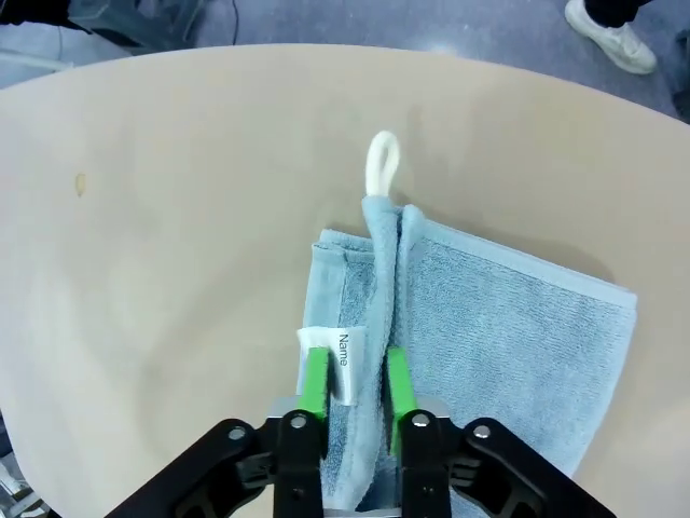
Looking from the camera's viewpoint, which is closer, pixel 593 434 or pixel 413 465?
pixel 413 465

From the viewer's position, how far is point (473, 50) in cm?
94.6

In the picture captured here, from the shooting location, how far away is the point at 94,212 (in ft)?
0.860

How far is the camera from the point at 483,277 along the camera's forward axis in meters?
0.187

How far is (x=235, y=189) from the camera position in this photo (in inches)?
8.90

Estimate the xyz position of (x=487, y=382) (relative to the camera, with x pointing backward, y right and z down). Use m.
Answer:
(-0.184, 0.072, 0.058)

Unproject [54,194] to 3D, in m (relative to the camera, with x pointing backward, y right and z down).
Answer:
(-0.276, -0.260, -0.065)

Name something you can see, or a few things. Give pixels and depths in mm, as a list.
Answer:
- white name tag [340, 364]: 137 mm

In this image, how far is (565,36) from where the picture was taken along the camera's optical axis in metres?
0.867

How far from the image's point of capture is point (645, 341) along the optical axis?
0.576 ft

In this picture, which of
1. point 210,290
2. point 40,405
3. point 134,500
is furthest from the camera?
point 40,405

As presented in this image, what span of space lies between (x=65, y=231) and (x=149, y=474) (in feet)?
0.766

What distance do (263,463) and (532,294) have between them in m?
0.149

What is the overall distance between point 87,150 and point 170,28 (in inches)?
47.05

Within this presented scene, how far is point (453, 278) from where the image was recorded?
191 millimetres

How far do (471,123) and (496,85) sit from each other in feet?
0.084

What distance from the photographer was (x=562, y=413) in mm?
175

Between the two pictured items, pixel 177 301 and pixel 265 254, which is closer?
pixel 265 254
